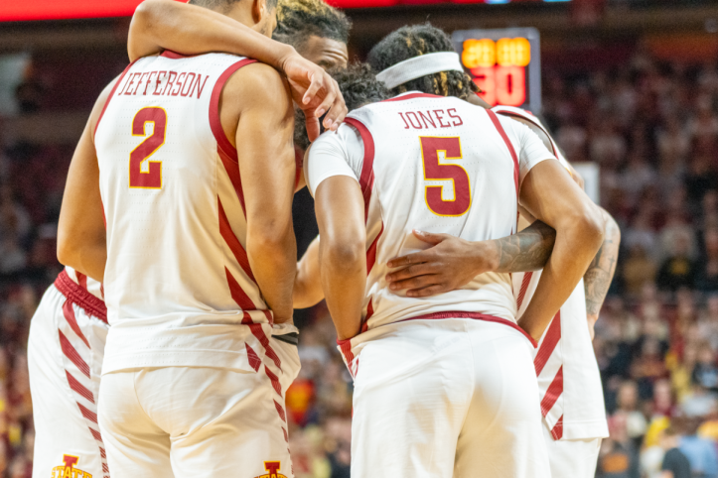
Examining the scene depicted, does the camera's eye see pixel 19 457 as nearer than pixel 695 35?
Yes

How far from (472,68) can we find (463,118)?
6.61 m

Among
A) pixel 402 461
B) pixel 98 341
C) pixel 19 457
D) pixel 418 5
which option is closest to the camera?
pixel 402 461

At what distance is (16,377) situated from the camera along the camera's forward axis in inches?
611

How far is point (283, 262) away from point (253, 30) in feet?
2.44

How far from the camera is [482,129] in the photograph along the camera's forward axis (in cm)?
393

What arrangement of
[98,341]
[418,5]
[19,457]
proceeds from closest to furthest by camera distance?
[98,341] → [19,457] → [418,5]

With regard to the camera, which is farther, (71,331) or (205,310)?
(71,331)

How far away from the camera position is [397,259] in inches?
149

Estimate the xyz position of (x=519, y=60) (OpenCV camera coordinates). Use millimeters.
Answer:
(1273, -1412, 10490)

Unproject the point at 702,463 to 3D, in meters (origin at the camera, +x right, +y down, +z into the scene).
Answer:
(3.11, 2.03, 12.11)

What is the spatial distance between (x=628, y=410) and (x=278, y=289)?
9.38 m

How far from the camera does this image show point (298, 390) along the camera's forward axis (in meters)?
14.6

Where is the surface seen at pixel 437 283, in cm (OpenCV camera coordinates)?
(22, 12, 376)

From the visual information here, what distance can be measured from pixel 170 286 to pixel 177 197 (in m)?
0.26

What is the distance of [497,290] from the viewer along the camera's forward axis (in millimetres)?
3945

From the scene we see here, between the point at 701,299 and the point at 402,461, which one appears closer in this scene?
the point at 402,461

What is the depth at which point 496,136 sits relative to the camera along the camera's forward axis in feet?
12.9

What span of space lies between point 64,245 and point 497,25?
1631cm

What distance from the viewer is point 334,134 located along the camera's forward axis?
3.89 meters

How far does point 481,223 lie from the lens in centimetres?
390

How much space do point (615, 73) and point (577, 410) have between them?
17230 millimetres

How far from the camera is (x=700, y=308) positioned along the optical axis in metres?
15.2
